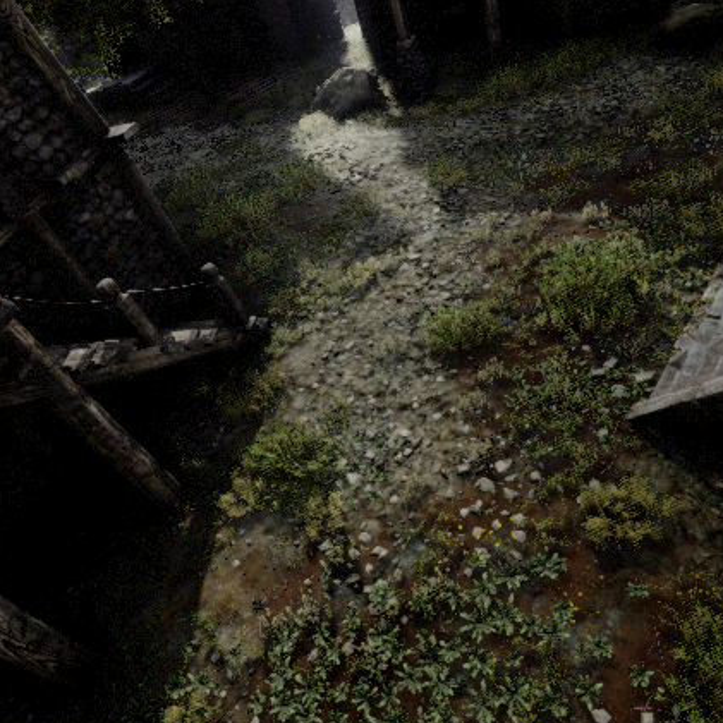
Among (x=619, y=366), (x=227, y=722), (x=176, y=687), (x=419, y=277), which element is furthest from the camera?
(x=419, y=277)

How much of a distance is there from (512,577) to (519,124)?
39.8ft

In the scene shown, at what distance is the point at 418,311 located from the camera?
9968 mm

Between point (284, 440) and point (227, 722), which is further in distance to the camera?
point (284, 440)

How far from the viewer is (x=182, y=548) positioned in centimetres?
794

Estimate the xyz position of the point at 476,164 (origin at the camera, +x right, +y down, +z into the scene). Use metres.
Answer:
(2.88, -4.90, 13.43)

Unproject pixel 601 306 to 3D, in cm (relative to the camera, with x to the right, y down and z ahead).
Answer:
(377, -86, 841)

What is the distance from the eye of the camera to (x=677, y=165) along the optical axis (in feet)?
34.4

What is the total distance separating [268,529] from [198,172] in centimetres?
1254

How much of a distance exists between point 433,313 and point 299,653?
577 centimetres

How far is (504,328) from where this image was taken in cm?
890

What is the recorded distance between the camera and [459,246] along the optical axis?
11.0 metres

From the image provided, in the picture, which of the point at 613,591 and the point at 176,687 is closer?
the point at 613,591

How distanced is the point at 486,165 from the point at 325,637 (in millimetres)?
10992

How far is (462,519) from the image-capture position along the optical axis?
6858 millimetres

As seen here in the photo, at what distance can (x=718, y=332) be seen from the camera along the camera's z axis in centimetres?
696

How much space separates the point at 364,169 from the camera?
1422cm

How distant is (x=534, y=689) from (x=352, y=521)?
292 cm

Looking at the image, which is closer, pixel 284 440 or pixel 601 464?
pixel 601 464

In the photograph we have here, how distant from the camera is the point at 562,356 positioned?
811 cm

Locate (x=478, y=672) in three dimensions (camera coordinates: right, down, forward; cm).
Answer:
(121, 318, 563)

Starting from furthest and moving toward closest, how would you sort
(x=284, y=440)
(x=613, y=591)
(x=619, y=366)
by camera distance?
(x=284, y=440) → (x=619, y=366) → (x=613, y=591)

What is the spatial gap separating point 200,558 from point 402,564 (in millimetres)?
2927
